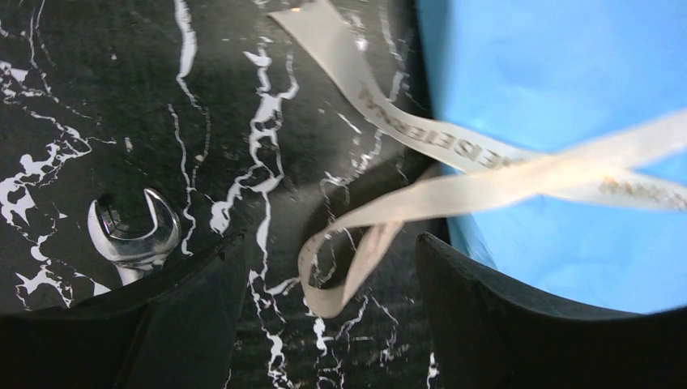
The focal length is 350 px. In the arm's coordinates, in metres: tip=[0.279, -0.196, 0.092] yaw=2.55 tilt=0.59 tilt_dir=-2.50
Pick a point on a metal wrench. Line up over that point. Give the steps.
Metal wrench: pixel (134, 253)
Going straight down, the gripper lands at: (307, 188)
Error right in the picture ≈ -0.103 m
Error up in the picture ≈ -0.030 m
Picture right, in the arm's axes = (cos(yaw), sin(yaw)) = (cos(2.55), sin(2.55)) = (-0.830, 0.558)
Picture up, in the arm's axes = (-sin(yaw), cos(yaw)) = (-0.558, -0.830)
Move = error right × picture right + error up × picture up = -0.103 × (-0.830, 0.558) + (-0.030) × (-0.558, -0.830) = (0.102, -0.033) m
New position = tip + move = (0.279, -0.196) + (0.102, -0.033) = (0.381, -0.229) m
Length of the move = √(0.102² + (-0.033)²) = 0.107 m
Already lined up (within 0.02 m)? 0.107 ≥ 0.02, so no
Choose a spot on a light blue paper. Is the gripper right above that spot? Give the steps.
Light blue paper: pixel (554, 72)
Going straight down, the gripper lands at: (307, 188)
Error right in the picture ≈ 0.120 m
Error up in the picture ≈ 0.069 m
Picture right, in the arm's axes = (cos(yaw), sin(yaw)) = (cos(2.55), sin(2.55)) = (-0.830, 0.558)
Picture up, in the arm's axes = (-sin(yaw), cos(yaw)) = (-0.558, -0.830)
Move = error right × picture right + error up × picture up = 0.120 × (-0.830, 0.558) + 0.069 × (-0.558, -0.830) = (-0.138, 0.010) m
New position = tip + move = (0.279, -0.196) + (-0.138, 0.010) = (0.141, -0.186) m
Length of the move = √((-0.138)² + 0.010²) = 0.138 m
Lined up (within 0.02 m)? 0.138 ≥ 0.02, so no
